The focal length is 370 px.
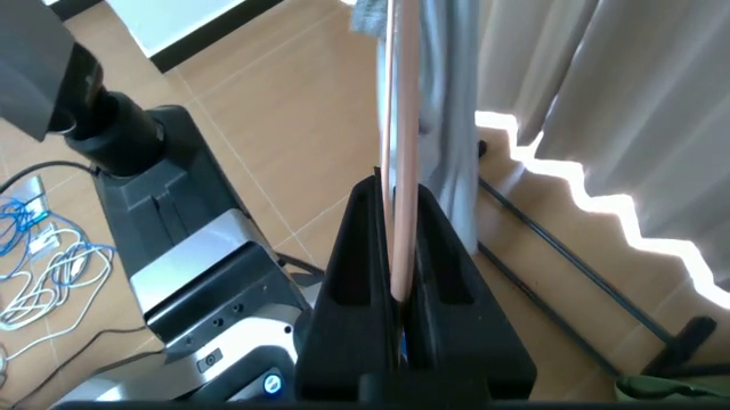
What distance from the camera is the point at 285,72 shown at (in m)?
1.653

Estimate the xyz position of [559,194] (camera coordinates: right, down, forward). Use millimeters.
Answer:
(626, -46, 1194)

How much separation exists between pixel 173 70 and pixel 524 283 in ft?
5.965

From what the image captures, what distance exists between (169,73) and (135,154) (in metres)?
1.640

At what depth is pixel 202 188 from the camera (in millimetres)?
457

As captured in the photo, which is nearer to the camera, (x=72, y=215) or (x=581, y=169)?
(x=581, y=169)

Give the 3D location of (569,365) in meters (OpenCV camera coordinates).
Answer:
(0.541, 0.413, 0.979)

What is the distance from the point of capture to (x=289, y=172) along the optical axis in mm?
1422

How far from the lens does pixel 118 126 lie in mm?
416

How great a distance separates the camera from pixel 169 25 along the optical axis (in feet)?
5.496

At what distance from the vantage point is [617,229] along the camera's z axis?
3.646 ft

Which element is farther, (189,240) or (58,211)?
(58,211)

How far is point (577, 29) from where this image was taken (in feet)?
2.612

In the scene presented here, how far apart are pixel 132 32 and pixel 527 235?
182.1cm

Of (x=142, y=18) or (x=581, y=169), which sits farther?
(x=142, y=18)

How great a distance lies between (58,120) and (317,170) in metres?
1.050

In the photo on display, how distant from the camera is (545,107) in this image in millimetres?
1028

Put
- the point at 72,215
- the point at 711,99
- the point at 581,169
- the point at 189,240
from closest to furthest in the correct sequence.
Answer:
the point at 189,240 → the point at 711,99 → the point at 581,169 → the point at 72,215

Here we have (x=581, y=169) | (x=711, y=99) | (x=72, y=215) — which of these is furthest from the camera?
(x=72, y=215)

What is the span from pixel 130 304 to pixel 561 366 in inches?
53.39

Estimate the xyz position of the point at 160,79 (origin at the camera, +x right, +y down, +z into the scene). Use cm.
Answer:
(-99.5, -63.2, 179.5)

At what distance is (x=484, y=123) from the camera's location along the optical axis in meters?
1.345

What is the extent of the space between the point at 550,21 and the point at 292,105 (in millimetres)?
1028
